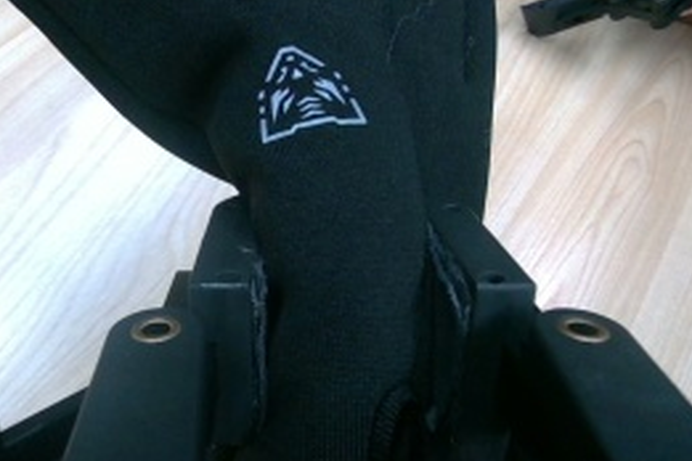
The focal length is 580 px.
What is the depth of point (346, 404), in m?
0.084
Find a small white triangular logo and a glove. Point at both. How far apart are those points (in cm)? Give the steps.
Small white triangular logo: at (308, 96), depth ≈ 9.5 cm
Glove: at (335, 200), depth ≈ 9.0 cm
Gap across the image ≈ 1.8 cm
Depth gap = 9.5 - 9.0 = 0.5 cm
Straight-line distance = √(gap across the image² + depth gap²) = √(1.8² + 0.5²) = 1.9 cm
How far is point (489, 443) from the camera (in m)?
0.086
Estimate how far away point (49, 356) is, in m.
0.231
